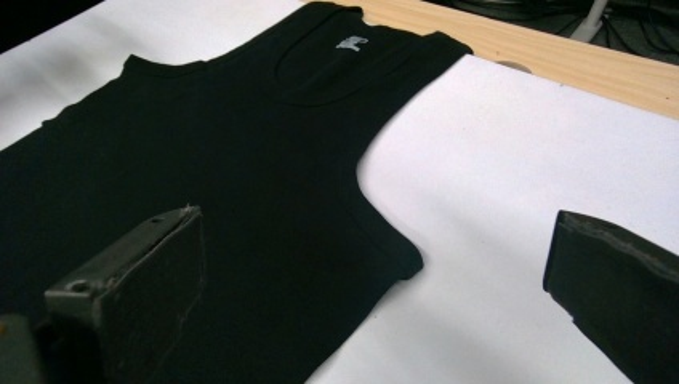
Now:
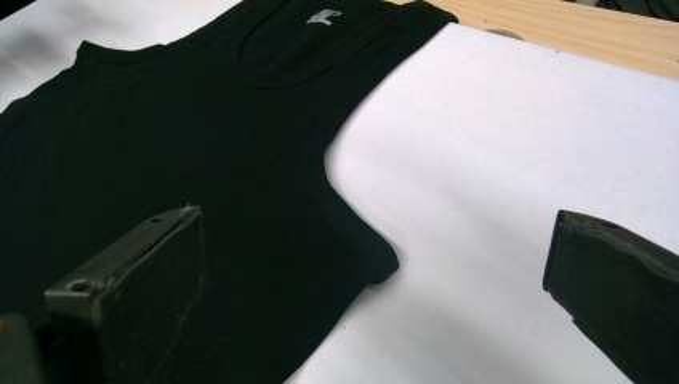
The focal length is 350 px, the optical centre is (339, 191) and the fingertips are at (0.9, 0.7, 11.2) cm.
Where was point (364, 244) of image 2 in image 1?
[393, 245]
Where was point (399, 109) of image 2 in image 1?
[422, 129]
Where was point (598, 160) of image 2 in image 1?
[595, 182]
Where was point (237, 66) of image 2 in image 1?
[274, 84]
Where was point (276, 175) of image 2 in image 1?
[313, 183]
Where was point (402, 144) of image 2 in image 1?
[425, 161]
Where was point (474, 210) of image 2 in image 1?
[487, 222]
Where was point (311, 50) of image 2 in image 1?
[342, 73]
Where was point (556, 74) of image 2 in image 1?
[560, 105]
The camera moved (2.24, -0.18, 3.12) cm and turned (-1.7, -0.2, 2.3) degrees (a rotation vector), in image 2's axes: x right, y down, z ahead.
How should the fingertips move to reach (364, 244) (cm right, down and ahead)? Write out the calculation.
Match in image 1: (393, 245)
Lens distortion: small
Without the rotation = (393, 245) rotated by (1.7, 0.2, -2.3) degrees = (396, 232)
Parallax in x = 396 - 364 = 32 px
Pixels from centre = 396 - 339 = 57 px
Depth = (focal length * move right - pixels from centre * move ahead) / parallax = (350 * 2.24 - 57 * 3.12) / 32 = (784 - 177.84) / 32 = 606.16 / 32 = 18.9 cm
Right of the camera = (x - centre x) * depth / focal length = (364 - 339) * 18.9 / 350 = 1.3 cm
Down from the camera = (y - centre y) * depth / focal length = (244 - 191) * 18.9 / 350 = 2.9 cm
From the fingertips = (right, down, depth) - fingertips = (1.3, 2.9, 18.9) - (0.9, 0.7, 11.2) = (0.4, 2.2, 7.7) cm
Between the fingers? no
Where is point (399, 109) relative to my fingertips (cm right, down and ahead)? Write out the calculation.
Match in image 1: (422, 129)
Lens distortion: small
Without the rotation = (422, 129) rotated by (1.7, 0.2, -2.3) degrees = (421, 115)
Parallax in x = 421 - 399 = 22 px
Pixels from centre = 421 - 339 = 82 px
Depth = (focal length * move right - pixels from centre * move ahead) / parallax = (350 * 2.24 - 82 * 3.12) / 22 = (784 - 255.84) / 22 = 528.16 / 22 = 24.0 cm
Right of the camera = (x - centre x) * depth / focal length = (399 - 339) * 24.0 / 350 = 4.1 cm
Down from the camera = (y - centre y) * depth / focal length = (109 - 191) * 24.0 / 350 = -5.6 cm
From the fingertips = (right, down, depth) - fingertips = (4.1, -5.6, 24.0) - (0.9, 0.7, 11.2) = (3.2, -6.3, 12.8) cm
Between the fingers? no
